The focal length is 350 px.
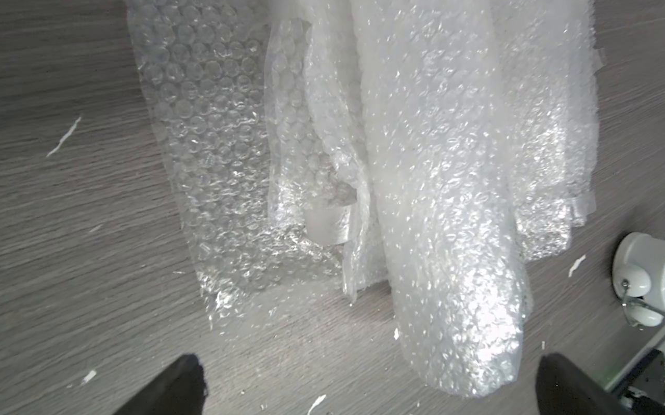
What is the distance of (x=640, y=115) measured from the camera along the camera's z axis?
15.97 inches

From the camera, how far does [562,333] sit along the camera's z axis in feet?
1.20

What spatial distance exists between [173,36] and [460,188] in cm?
17.7

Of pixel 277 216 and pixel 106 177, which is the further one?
pixel 277 216

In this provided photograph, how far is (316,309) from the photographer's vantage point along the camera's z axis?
24.7 centimetres

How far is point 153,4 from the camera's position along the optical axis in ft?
0.62

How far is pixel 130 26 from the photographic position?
0.19m

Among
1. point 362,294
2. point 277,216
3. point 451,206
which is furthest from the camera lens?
point 362,294

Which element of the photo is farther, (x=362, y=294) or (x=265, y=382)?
(x=362, y=294)

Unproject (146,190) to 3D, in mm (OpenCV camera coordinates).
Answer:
(-101, -10, 201)

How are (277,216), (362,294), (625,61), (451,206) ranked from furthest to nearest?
(625,61) > (362,294) > (277,216) > (451,206)

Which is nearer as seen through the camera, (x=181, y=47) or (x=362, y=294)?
(x=181, y=47)

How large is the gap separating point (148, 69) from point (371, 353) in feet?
0.75

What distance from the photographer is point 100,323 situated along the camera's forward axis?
0.655 feet

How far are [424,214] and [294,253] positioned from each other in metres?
0.09

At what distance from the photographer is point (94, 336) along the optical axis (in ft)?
0.65

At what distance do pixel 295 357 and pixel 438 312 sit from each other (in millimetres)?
103

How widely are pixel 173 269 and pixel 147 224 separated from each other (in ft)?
0.09

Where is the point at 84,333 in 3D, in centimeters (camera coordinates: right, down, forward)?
(-12.6, 5.9, 19.7)

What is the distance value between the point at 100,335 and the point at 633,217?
0.55 meters

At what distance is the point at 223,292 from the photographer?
0.723 ft

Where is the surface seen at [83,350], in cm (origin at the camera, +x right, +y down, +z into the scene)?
(-12.7, 6.8, 19.8)

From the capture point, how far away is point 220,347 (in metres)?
0.23
